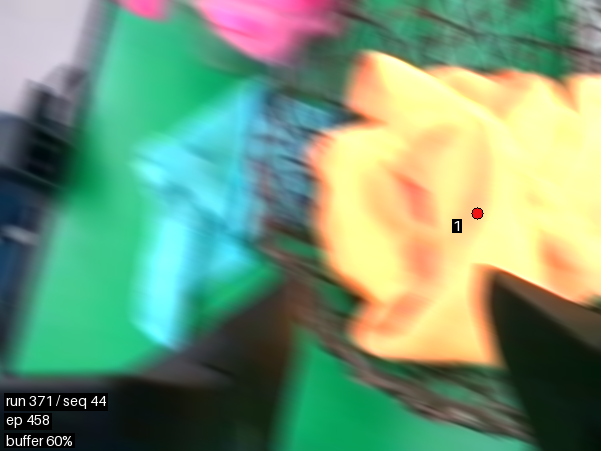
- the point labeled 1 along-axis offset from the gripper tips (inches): 4
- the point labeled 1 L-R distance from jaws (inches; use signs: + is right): +2
